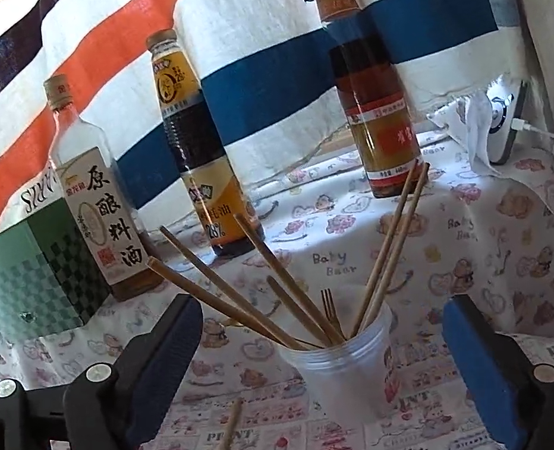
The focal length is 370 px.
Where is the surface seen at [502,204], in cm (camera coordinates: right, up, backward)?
(21.1, 1.7, -29.5)

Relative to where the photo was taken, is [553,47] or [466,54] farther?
[466,54]

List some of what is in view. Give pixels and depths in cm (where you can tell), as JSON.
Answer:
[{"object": "red-capped bottle", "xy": [365, 85], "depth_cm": 32.4}, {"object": "small fork", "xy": [328, 305]}, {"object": "clear plastic cup", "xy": [353, 370]}]

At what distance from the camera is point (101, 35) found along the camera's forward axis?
1.086 feet

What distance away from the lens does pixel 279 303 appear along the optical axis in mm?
350

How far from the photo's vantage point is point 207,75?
0.292 m

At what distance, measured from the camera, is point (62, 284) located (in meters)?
0.339

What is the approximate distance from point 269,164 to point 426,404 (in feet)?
0.835

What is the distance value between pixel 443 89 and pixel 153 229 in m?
0.360

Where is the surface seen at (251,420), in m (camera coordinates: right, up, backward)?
(-0.031, -0.202, -0.341)

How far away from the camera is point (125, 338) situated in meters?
0.378

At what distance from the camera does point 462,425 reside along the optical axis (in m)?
0.233

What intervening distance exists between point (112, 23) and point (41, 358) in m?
0.434

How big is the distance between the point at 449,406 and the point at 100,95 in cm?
46.6

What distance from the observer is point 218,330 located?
36.5 cm

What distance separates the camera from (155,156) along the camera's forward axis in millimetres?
390

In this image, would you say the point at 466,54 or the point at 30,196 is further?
the point at 30,196

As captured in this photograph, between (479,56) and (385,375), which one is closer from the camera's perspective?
(385,375)
